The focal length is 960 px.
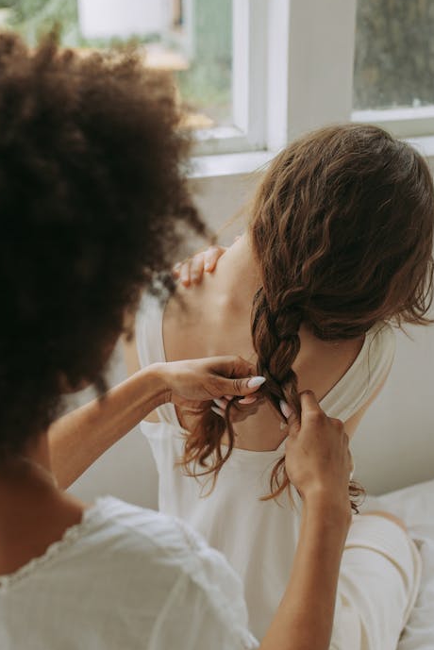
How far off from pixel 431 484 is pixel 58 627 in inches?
51.7

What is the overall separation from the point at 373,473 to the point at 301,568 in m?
1.14

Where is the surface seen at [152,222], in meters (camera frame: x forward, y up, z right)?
(0.69, 0.07, -0.05)

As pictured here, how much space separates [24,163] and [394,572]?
114 centimetres

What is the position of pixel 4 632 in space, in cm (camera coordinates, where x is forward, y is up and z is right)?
(70, -22, -15)

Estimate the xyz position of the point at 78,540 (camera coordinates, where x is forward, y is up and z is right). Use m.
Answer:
(0.71, -0.16, -0.10)

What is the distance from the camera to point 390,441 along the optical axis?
1953mm

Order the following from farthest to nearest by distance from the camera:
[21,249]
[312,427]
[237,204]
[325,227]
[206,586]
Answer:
1. [237,204]
2. [325,227]
3. [312,427]
4. [206,586]
5. [21,249]

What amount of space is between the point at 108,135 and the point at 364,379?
706mm

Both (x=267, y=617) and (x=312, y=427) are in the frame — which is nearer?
(x=312, y=427)

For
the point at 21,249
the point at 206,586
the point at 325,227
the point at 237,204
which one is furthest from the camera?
the point at 237,204

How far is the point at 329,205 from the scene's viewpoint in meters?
1.15

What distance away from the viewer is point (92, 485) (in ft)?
5.72

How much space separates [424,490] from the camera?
74.0 inches

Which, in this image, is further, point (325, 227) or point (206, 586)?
point (325, 227)

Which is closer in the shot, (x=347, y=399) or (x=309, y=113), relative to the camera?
(x=347, y=399)

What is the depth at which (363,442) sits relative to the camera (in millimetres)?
1930

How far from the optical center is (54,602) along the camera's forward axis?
70 cm

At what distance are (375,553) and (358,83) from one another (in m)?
0.89

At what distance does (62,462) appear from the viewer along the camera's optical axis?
1.16 metres

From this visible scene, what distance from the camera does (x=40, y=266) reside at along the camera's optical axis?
24.7 inches

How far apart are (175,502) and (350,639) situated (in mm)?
306

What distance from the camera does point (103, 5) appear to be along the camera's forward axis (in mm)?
1724
